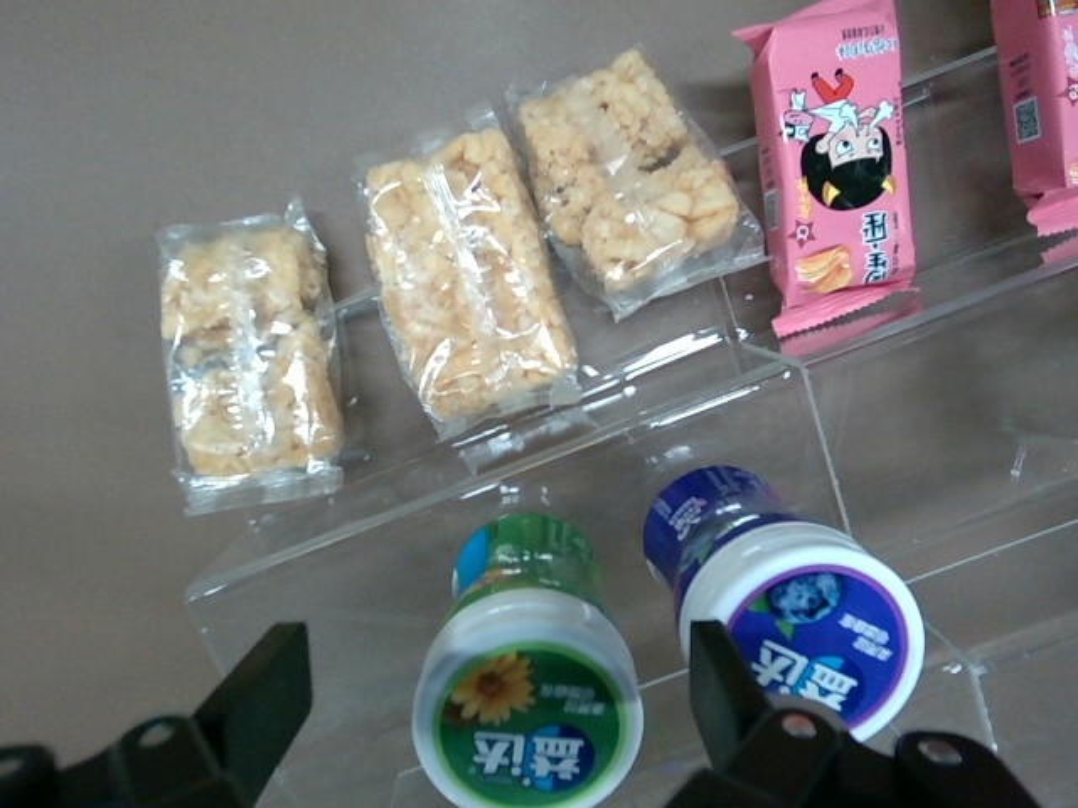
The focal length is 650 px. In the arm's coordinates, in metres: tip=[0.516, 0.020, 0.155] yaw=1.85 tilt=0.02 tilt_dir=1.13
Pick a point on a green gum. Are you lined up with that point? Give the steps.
Green gum: pixel (528, 667)
Where the gripper would land: (505, 627)
Error right in the image ≈ 0.005 m
Error up in the image ≈ -0.007 m
Image right, in the arm's axes = (cos(yaw), sin(yaw)) = (cos(1.85), sin(1.85)) = (-0.276, 0.961)
Image up, in the arm's axes = (-sin(yaw), cos(yaw)) = (-0.961, -0.276)
Move = error right × image right + error up × image up = 0.005 × (-0.276, 0.961) + (-0.007) × (-0.961, -0.276) = (0.005, 0.007) m
New position = tip + move = (0.516, 0.020) + (0.005, 0.007) = (0.521, 0.027) m
Distance to move = √(0.005² + 0.007²) = 0.009 m
Lined up (within 0.02 m)? 0.009 < 0.02, so yes
